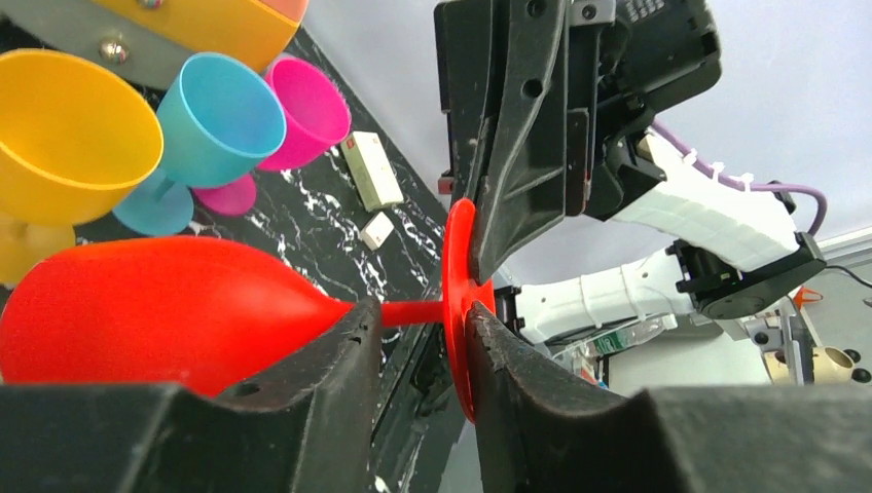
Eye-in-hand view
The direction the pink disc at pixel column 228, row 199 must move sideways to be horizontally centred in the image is right.
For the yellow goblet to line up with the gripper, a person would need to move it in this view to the right.
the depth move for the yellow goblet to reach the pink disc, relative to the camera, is farther
